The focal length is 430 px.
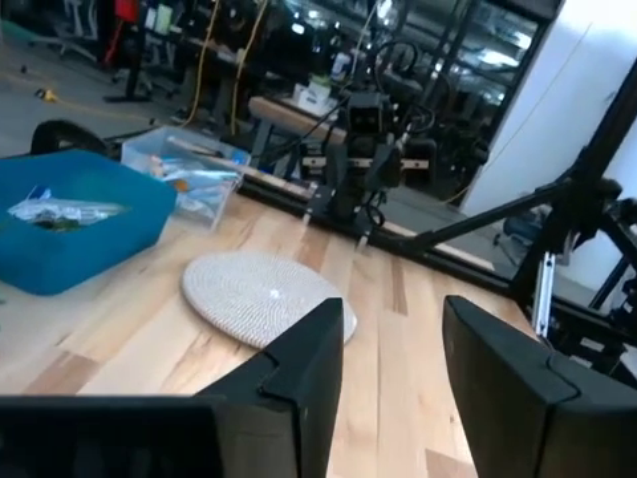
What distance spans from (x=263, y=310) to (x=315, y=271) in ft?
0.507

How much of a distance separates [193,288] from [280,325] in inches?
3.83

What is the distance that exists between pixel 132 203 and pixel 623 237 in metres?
0.863

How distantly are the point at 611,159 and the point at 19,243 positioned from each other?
31.15 inches

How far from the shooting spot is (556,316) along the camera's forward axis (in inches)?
29.97

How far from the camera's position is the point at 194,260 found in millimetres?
504

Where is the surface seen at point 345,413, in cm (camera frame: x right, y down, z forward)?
(2.4, 15.2, 37.1)

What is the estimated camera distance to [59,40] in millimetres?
4384

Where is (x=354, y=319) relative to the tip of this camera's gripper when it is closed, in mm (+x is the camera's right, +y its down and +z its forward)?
(24, 75, 399)

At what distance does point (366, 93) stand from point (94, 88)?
4292 mm

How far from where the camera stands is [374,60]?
23.81 inches

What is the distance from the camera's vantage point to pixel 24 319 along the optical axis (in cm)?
35.2

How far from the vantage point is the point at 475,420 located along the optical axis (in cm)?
8.2

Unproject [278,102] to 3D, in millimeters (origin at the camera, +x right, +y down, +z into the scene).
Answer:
(-202, -698, 2240)

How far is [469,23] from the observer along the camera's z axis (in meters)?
3.355

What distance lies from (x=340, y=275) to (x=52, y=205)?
1.147ft

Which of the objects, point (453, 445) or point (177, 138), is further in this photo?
point (177, 138)

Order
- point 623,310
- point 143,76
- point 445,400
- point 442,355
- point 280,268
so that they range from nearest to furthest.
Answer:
1. point 445,400
2. point 442,355
3. point 280,268
4. point 623,310
5. point 143,76

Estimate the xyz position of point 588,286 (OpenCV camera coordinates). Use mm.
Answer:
(2265, 395, 3390)

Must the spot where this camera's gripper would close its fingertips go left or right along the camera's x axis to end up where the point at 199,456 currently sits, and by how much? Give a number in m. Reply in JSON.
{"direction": "left", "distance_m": 0.030}

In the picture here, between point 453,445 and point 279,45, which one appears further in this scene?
point 279,45

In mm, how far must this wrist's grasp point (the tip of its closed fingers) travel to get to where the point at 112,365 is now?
300

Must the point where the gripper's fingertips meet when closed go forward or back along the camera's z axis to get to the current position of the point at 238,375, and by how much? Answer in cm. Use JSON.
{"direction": "back", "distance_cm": 4.1}

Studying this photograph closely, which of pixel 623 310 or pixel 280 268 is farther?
pixel 623 310

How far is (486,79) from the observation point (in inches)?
136.81

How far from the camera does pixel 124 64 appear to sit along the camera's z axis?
4.273 meters

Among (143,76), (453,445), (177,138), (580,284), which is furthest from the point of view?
(143,76)
